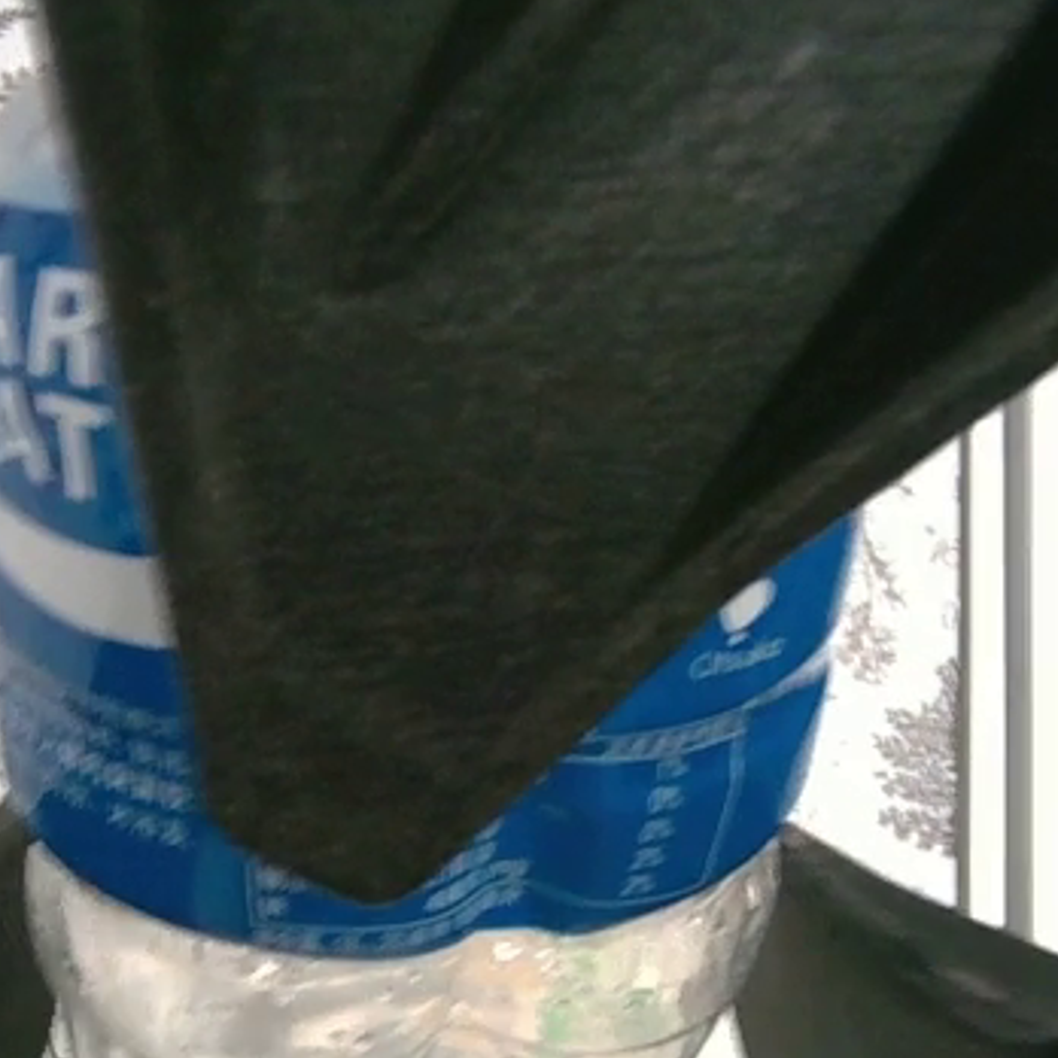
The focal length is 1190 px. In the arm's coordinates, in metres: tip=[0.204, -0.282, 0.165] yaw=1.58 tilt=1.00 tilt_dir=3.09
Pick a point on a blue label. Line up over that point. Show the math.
Blue label: pixel (682, 782)
Going straight down, the gripper lands at: (387, 815)
Gap right in the image ≈ 0.014 m
Gap up in the image ≈ 0.001 m
Image right, in the arm's axes = (cos(yaw), sin(yaw)) = (cos(1.58), sin(1.58)) = (-0.009, 1.000)
Image up, in the arm's axes = (-sin(yaw), cos(yaw)) = (-1.000, -0.009)
Move = gap right * image right + gap up * image up = 0.014 * (-0.009, 1.000) + 0.001 * (-1.000, -0.009) = (-0.001, 0.014) m
New position = tip + move = (0.204, -0.282) + (-0.001, 0.014) = (0.203, -0.268) m
Distance to move = sqrt((-0.001)^2 + 0.014^2) = 0.014 m
Lined up to begin with (within 0.02 m)? 0.014 < 0.02, so yes
